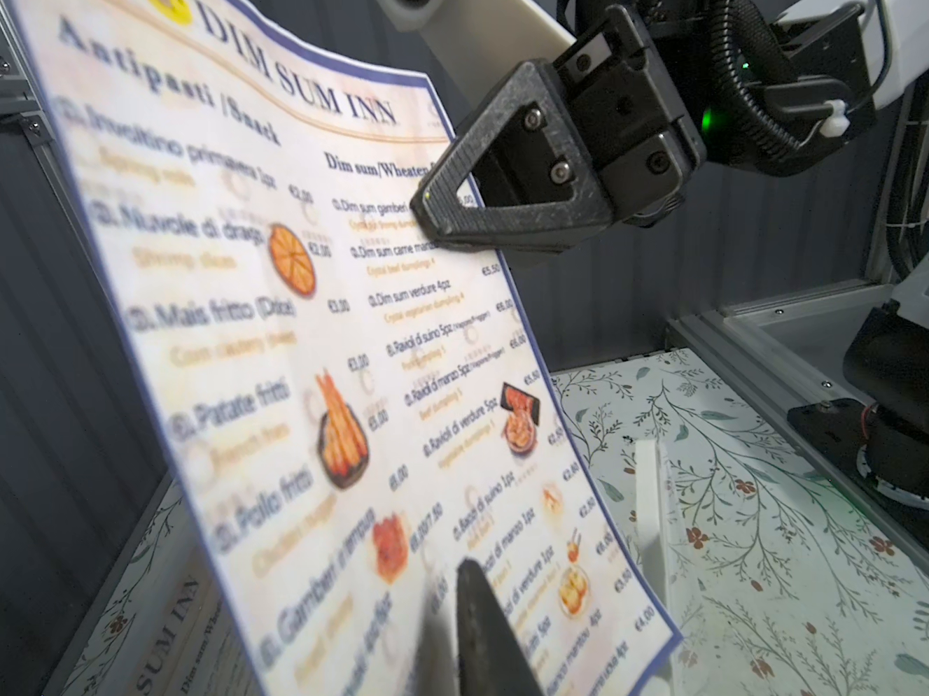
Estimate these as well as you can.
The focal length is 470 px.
Q: Relative to where the hand is now, is the sheet seen at (355,406) left or right?
A: left
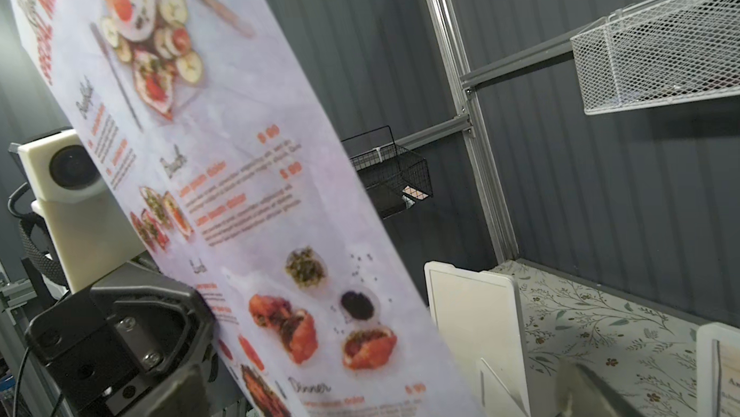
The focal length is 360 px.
Q: Relative to where the hand is now, is the menu seen at (152,38) left or right?
A: left
